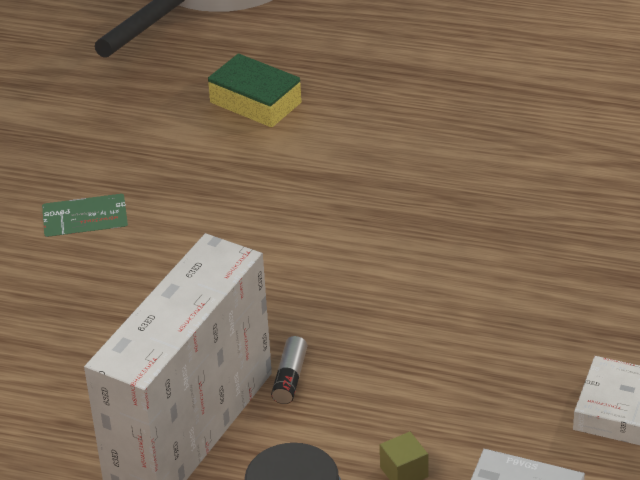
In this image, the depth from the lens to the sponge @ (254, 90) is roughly 2.05 m.
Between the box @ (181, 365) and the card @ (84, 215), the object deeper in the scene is the card.
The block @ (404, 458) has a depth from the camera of 1.64 m.
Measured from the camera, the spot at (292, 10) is 2.23 m away.
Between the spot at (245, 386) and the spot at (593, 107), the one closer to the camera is the spot at (245, 386).
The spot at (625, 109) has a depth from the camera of 2.06 m.
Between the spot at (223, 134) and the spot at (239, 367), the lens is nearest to the spot at (239, 367).
